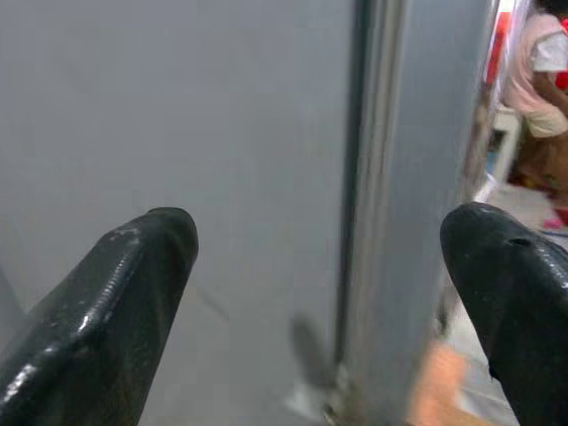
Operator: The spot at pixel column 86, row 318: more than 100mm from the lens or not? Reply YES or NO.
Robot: NO
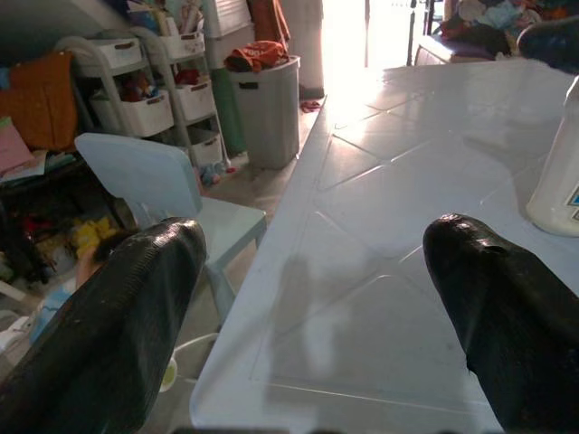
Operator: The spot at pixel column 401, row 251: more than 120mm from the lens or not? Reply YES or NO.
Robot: YES
